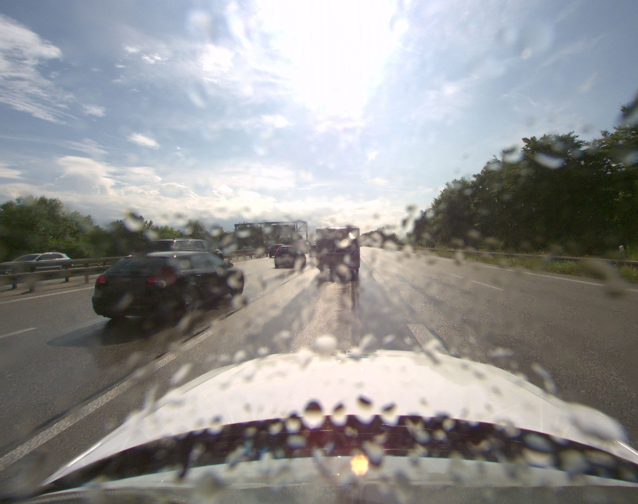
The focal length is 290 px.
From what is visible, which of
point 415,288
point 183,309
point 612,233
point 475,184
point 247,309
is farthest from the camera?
point 475,184

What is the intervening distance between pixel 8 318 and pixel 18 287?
7.45 m

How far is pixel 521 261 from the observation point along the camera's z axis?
16199mm

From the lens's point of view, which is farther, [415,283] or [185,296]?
[415,283]

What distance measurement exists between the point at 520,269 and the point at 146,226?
61917mm

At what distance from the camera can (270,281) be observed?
12.3 meters

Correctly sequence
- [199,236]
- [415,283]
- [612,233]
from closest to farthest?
1. [415,283]
2. [612,233]
3. [199,236]

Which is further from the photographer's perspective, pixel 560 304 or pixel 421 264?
pixel 421 264

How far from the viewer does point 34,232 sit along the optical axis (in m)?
37.4

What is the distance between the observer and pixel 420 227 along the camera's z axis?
5826 centimetres

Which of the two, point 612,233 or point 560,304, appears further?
point 612,233

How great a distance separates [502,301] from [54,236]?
5544cm

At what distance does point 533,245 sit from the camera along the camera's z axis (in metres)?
19.2

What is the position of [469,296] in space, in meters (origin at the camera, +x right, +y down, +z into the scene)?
(4.28, 1.24, 7.72)

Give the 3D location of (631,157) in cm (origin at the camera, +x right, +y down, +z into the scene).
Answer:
(1780, -532, 1428)

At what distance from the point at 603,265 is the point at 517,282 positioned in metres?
4.68

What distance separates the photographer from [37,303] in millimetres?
8882

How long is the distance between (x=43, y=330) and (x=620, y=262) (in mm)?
17576

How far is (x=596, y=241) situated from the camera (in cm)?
1369

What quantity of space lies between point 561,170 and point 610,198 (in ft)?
10.5

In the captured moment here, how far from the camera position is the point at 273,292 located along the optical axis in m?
9.49

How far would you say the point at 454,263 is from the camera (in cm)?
2035

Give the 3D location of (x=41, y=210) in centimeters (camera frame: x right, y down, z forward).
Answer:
(-3120, -475, 3634)
